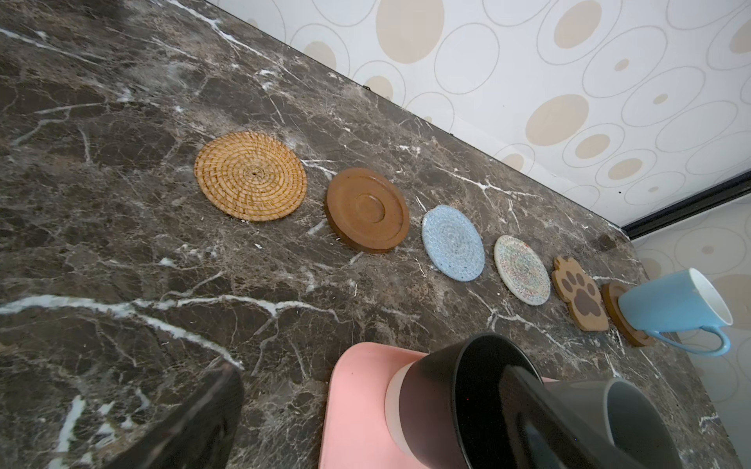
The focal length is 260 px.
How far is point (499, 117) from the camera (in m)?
0.519
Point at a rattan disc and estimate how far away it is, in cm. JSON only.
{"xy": [251, 178], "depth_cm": 27.3}
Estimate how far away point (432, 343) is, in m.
0.284
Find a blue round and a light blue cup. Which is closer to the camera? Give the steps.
Blue round: at (452, 241), depth ≈ 36.1 cm
Light blue cup: at (676, 303), depth ≈ 40.2 cm
Comparison: 36.1 < 40.2
Closer to the camera: blue round
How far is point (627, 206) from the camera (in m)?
0.668
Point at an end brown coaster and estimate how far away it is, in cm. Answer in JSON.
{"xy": [614, 289], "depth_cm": 49.4}
